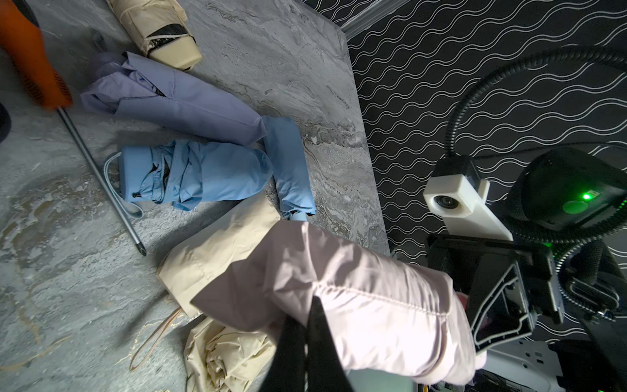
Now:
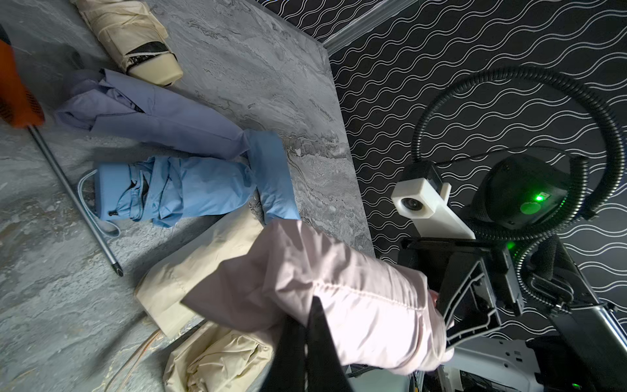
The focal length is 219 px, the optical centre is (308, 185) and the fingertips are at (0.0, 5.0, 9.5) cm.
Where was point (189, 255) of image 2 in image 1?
[208, 239]
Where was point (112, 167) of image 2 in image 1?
[135, 150]
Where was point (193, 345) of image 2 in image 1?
[211, 325]
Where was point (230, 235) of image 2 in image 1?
[247, 220]
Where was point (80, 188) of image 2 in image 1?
[106, 170]
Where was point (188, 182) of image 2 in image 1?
[207, 167]
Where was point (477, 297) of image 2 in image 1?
[509, 301]
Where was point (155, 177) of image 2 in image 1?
[176, 161]
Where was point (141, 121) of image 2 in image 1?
[162, 104]
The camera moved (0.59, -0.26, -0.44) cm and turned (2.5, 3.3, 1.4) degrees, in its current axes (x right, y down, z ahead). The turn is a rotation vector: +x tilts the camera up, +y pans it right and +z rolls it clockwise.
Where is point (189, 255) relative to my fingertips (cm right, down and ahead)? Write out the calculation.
In image 1: (208, 239)
Lens distortion: small
Corrected for the turn = (208, 239) rotated by (-2.5, -3.3, -1.4) degrees = (193, 254)
Shift in x = 193 - 189 = 4 px, too small to triangulate
Depth ≈ 25.2 cm
Right of the camera ≈ -13.7 cm
Down from the camera ≈ 7.6 cm
From the fingertips = (right, down, depth) - fingertips = (-13.7, 7.6, 25.2) - (0.0, 5.0, 9.5) = (-13.7, 2.6, 15.7) cm
Between the fingers? no
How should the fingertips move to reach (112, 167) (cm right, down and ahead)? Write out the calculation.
In image 1: (135, 150)
Lens distortion: small
Corrected for the turn = (135, 150) rotated by (-2.5, -3.3, -1.4) degrees = (114, 163)
Shift in y = 163 - 167 = -4 px, too small to triangulate
Depth ≈ 21.1 cm
Right of the camera = (x - centre x) × depth / focal length = (112 - 308) × 21.1 / 219 = -18.9 cm
Down from the camera = (y - centre y) × depth / focal length = (167 - 185) × 21.1 / 219 = -1.7 cm
From the fingertips = (right, down, depth) - fingertips = (-18.9, -1.7, 21.1) - (0.0, 5.0, 9.5) = (-18.9, -6.7, 11.6) cm
Between the fingers? no
